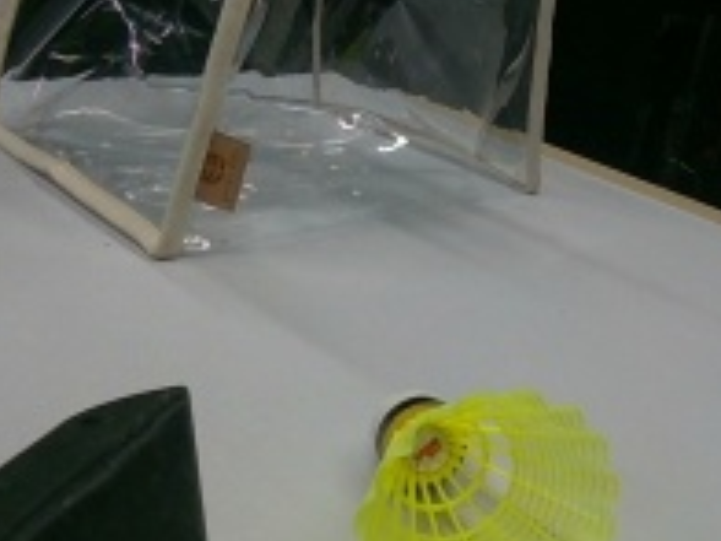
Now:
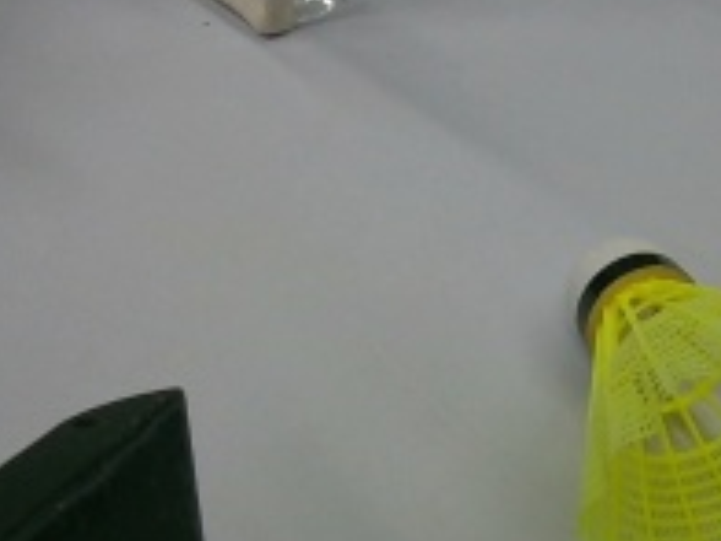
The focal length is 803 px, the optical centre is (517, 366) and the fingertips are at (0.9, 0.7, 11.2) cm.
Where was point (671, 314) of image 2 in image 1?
[445, 436]
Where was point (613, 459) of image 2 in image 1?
[393, 531]
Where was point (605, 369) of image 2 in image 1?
[388, 454]
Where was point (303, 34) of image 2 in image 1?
[186, 261]
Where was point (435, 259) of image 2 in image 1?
[271, 410]
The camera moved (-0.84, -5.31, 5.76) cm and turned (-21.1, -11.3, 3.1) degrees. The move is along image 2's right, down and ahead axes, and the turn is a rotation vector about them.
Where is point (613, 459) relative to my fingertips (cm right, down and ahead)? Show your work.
Match in image 1: (393, 531)
Lens distortion: small
With the camera's turn undone = (393, 531) rotated by (21.1, 11.3, -3.1) degrees = (555, 233)
Parallax in y = 233 - 459 = -226 px
Pixels from centre = 233 - 366 = -133 px
Depth = (focal length × move down - pixels from centre × move ahead) / parallax = (803 × (-5.31) - (-133) × 5.76) / (-226) = (-4263.93 - (-766.08)) / (-226) = -3497.85 / (-226) = 15.5 cm
Right of the camera = (x - centre x) × depth / focal length = (613 - 517) × 15.5 / 803 = 1.9 cm
Down from the camera = (y - centre y) × depth / focal length = (459 - 366) × 15.5 / 803 = 1.8 cm
From the fingertips = (right, down, depth) - fingertips = (1.9, 1.8, 15.5) - (0.9, 0.7, 11.2) = (1.0, 1.1, 4.3) cm
Between the fingers? no
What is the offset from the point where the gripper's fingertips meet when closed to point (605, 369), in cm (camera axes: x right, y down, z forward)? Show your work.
Match in image 1: (388, 454)
Lens distortion: small
With the camera's turn undone = (388, 454) rotated by (21.1, 11.3, -3.1) degrees = (545, 156)
Parallax in y = 156 - 369 = -213 px
Pixels from centre = 156 - 366 = -210 px
Depth = (focal length × move down - pixels from centre × move ahead) / parallax = (803 × (-5.31) - (-210) × 5.76) / (-213) = (-4263.93 - (-1209.6)) / (-213) = -3054.33 / (-213) = 14.3 cm
Right of the camera = (x - centre x) × depth / focal length = (605 - 517) × 14.3 / 803 = 1.6 cm
Down from the camera = (y - centre y) × depth / focal length = (369 - 366) × 14.3 / 803 = 0.1 cm
From the fingertips = (right, down, depth) - fingertips = (1.6, 0.1, 14.3) - (0.9, 0.7, 11.2) = (0.7, -0.6, 3.1) cm
Between the fingers? no
